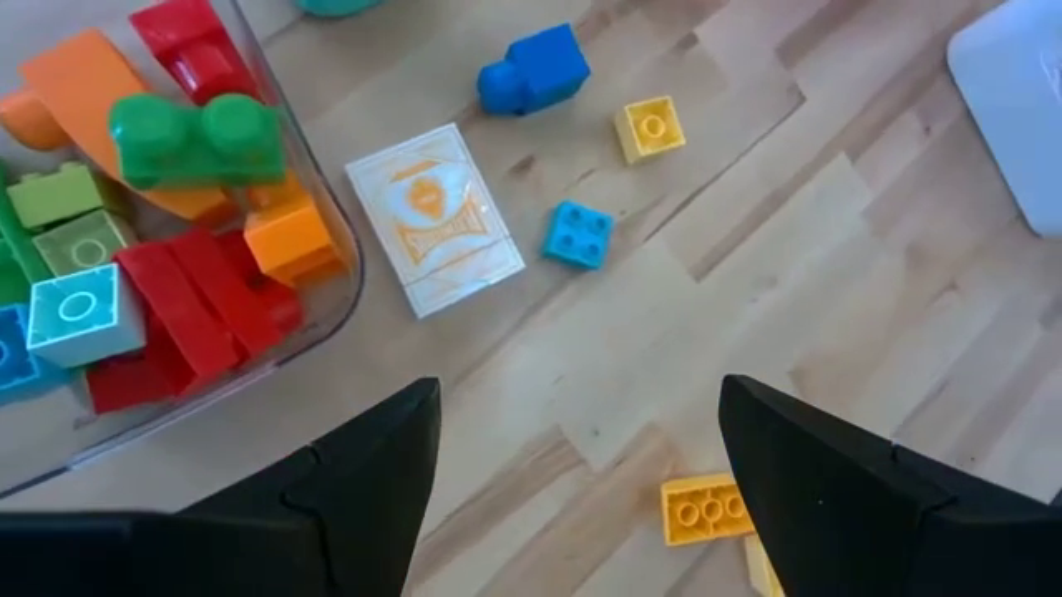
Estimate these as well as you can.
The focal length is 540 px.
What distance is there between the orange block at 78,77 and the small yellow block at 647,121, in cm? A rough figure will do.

29

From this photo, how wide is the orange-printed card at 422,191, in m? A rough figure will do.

0.06

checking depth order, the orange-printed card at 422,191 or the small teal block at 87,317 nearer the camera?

small teal block

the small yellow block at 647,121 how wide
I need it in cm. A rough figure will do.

4

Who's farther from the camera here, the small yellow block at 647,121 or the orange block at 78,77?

small yellow block

